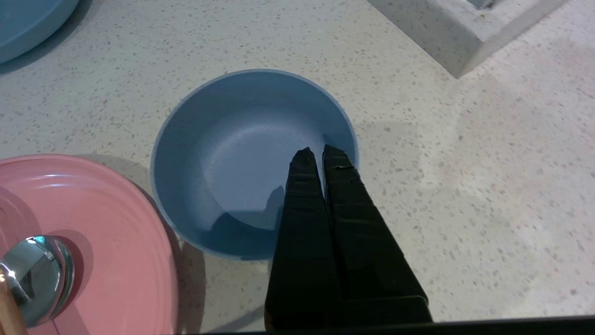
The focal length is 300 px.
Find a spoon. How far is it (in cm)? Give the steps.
Pixel: (34, 273)
Edge pixels: (25, 239), (58, 312)
Size in the image = sqrt((58 - 25)**2 + (312 - 239)**2) = 80 px
Physical size ~ 5.0 cm
Depth = focal length * physical size / size in the image = 300 * 5.0 / 80 = 18.8 cm
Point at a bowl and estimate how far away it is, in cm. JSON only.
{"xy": [232, 157], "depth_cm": 21.3}
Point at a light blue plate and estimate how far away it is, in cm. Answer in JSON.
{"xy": [28, 18], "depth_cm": 26.4}
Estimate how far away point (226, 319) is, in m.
0.188
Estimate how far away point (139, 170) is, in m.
0.225
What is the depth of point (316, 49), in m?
0.254
